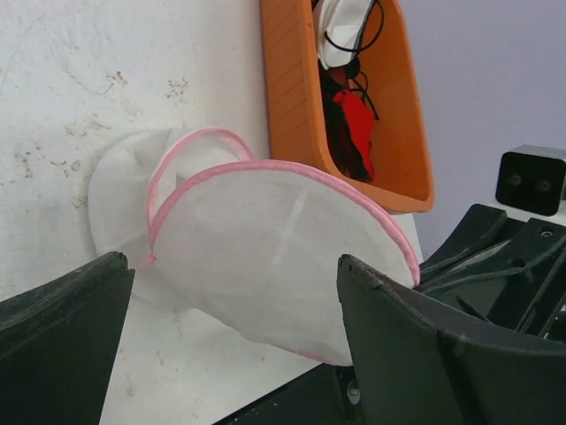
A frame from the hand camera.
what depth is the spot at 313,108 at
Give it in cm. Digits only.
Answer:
41.5
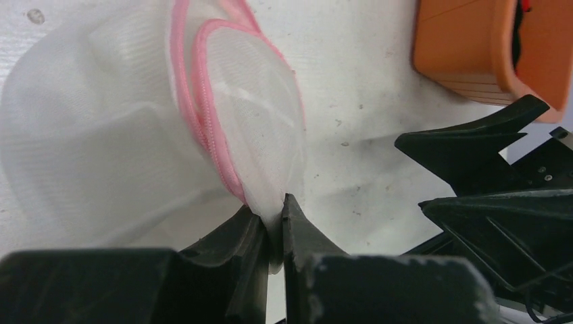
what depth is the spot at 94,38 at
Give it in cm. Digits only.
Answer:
15.4
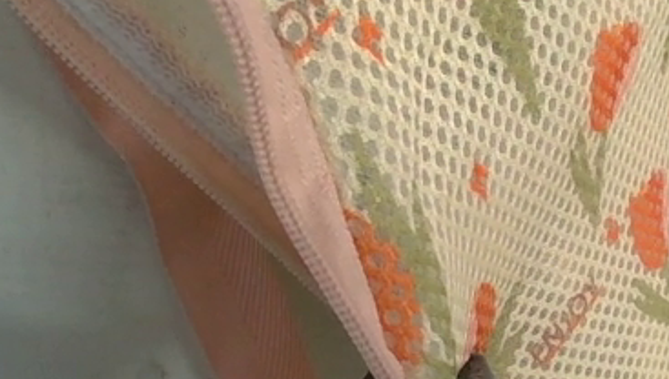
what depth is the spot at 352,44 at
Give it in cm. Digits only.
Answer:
11.0
